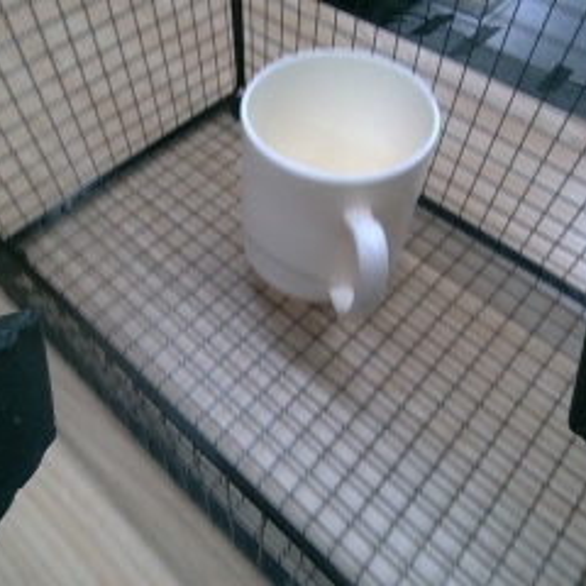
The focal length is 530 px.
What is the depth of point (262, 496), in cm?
12.6
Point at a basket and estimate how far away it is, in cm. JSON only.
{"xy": [365, 440], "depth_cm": 23.8}
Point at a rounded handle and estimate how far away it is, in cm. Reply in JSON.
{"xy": [357, 296], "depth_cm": 20.2}
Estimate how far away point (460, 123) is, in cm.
35.4
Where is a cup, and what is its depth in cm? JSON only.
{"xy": [340, 108], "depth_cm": 25.6}
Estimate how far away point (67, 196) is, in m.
0.32
